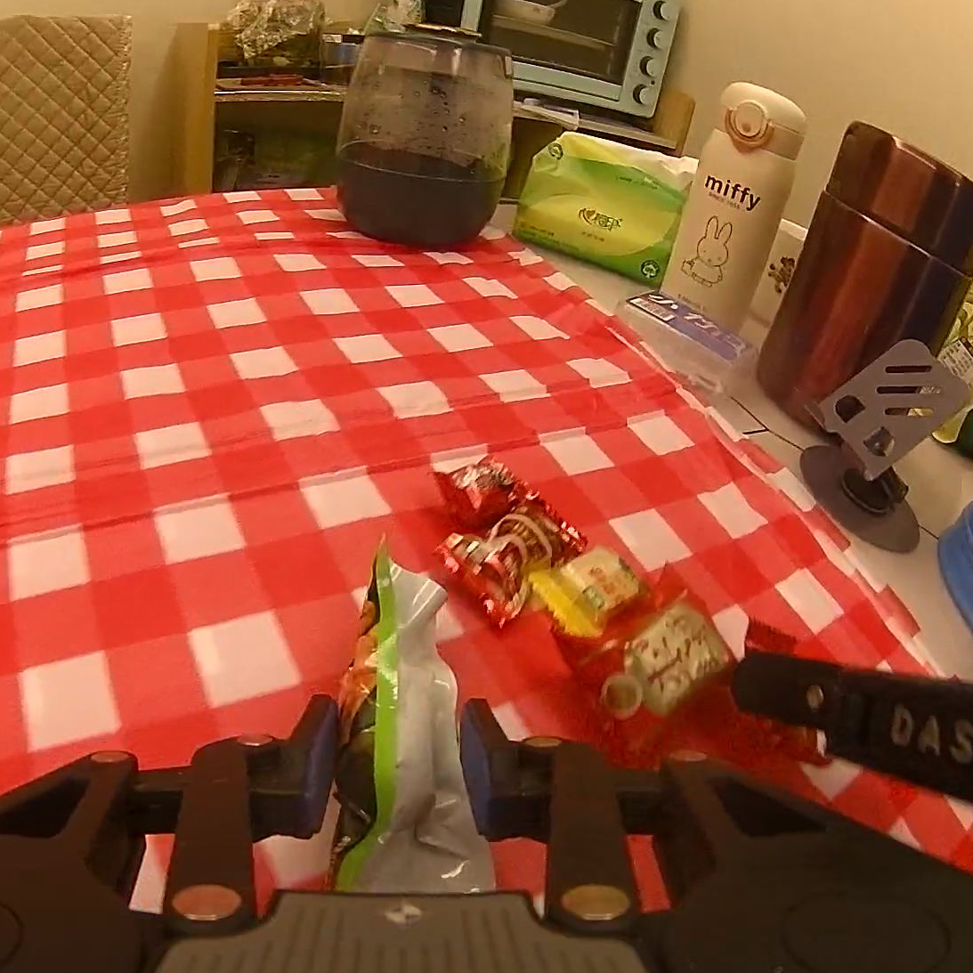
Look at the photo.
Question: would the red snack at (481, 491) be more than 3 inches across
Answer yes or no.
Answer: no

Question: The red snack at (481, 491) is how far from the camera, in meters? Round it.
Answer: 0.24 meters

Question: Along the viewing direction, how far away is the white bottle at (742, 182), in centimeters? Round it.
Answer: 34 centimeters

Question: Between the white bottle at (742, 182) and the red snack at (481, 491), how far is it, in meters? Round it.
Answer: 0.31 meters

